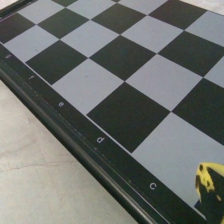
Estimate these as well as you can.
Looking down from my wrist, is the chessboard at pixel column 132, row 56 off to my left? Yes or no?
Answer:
no
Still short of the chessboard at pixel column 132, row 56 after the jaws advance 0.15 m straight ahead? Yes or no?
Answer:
no
